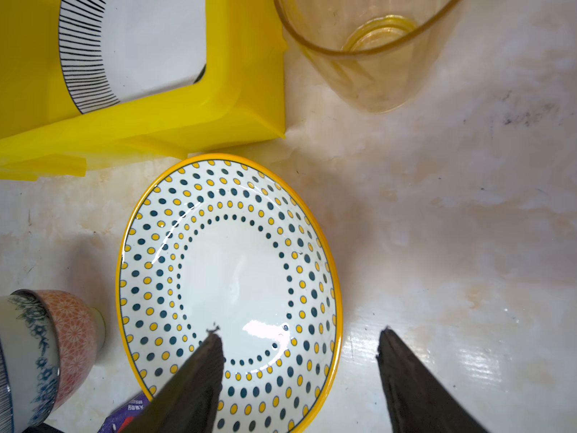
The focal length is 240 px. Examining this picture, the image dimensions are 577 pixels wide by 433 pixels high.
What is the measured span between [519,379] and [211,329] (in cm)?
22.5

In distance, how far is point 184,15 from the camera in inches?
8.50

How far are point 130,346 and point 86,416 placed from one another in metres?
0.17

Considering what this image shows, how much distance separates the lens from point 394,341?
3.29 inches

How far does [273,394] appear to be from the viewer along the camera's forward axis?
0.632 ft

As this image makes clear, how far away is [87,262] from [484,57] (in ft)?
1.40

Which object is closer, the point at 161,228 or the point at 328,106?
the point at 328,106

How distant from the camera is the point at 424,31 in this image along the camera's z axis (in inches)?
3.09

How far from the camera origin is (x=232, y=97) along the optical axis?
4.43 inches

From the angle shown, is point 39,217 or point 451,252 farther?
point 39,217

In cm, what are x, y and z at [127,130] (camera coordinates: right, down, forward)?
(-8.8, -4.4, 13.6)

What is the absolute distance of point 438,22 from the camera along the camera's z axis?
0.257 ft

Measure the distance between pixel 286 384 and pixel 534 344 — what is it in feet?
0.53

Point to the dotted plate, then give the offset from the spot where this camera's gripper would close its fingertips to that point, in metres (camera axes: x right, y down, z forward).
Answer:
(226, 285), offset (-0.059, 0.011, 0.128)

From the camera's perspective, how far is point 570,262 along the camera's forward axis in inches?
5.19

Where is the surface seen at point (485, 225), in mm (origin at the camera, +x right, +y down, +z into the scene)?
(124, 5, 147)

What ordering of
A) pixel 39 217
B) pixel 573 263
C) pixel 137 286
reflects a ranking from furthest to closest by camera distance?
pixel 39 217
pixel 137 286
pixel 573 263

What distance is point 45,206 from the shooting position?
343 millimetres
